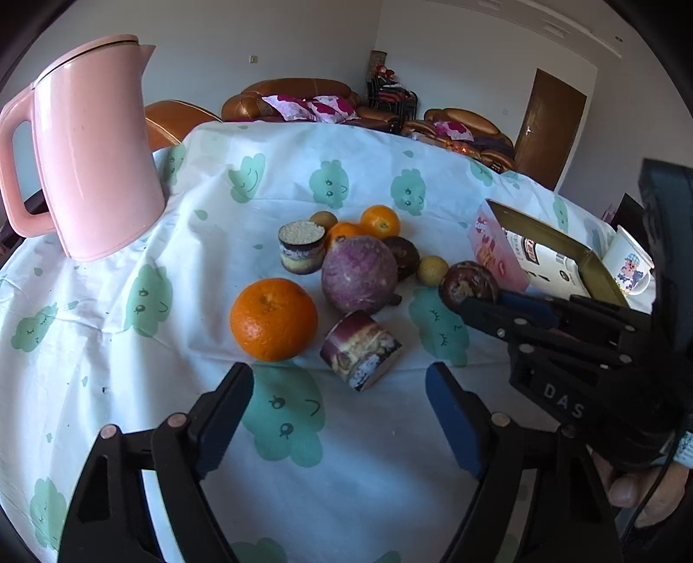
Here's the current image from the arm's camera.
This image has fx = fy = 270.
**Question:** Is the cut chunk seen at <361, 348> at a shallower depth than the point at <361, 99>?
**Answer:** yes

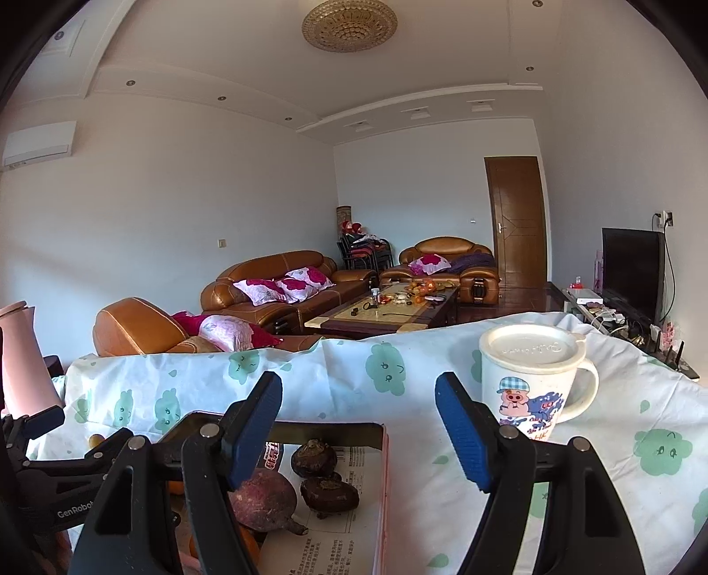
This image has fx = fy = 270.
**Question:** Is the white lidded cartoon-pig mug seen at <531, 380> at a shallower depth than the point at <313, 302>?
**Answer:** yes

